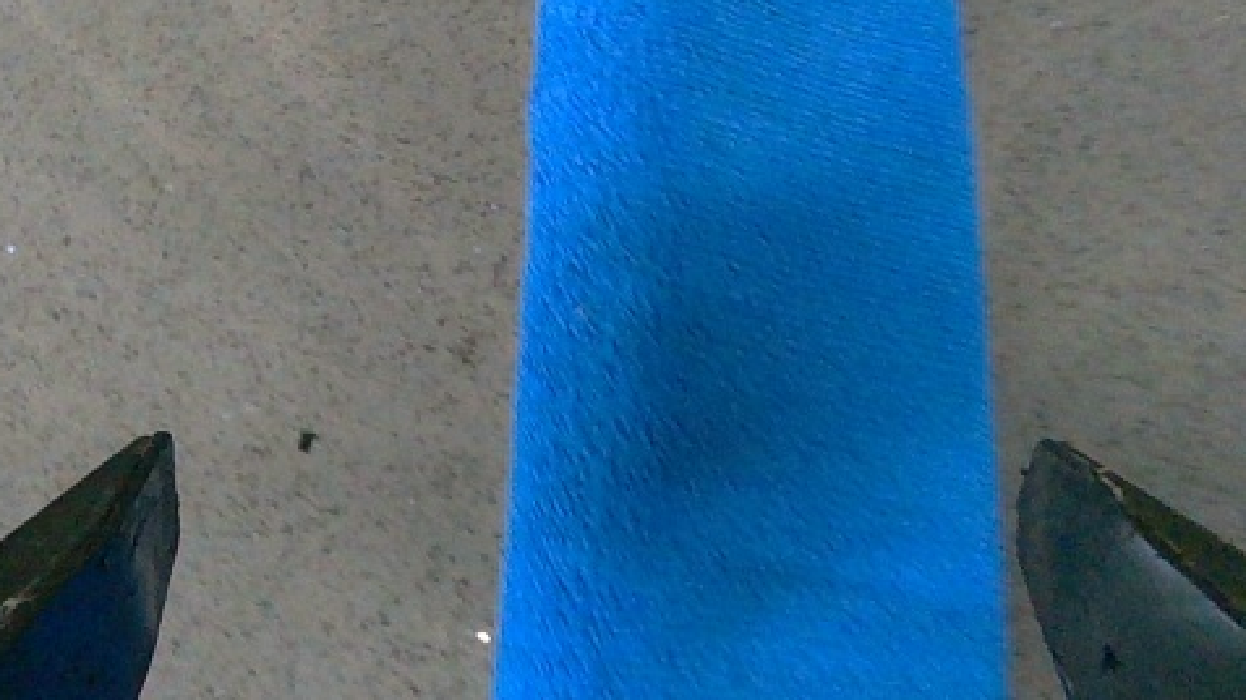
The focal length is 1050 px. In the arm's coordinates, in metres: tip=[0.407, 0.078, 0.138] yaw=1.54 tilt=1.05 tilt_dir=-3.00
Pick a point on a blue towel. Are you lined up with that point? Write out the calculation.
Blue towel: pixel (750, 662)
Going straight down, the gripper lands at: (677, 622)
Offset right in the image ≈ 0.011 m
Offset up in the image ≈ -0.006 m
Image right, in the arm's axes = (cos(yaw), sin(yaw)) = (cos(1.54), sin(1.54)) = (0.031, 1.000)
Image up, in the arm's axes = (-sin(yaw), cos(yaw)) = (-1.000, 0.031)
Move = offset right · image right + offset up · image up = 0.011 · (0.031, 1.000) + (-0.006) · (-1.000, 0.031) = (0.006, 0.011) m
Target = tip + move = (0.407, 0.078) + (0.006, 0.011) = (0.413, 0.089) m
Length of the move = √(0.006² + 0.011²) = 0.013 m
Lined up (within 0.02 m)? 0.013 < 0.02, so yes
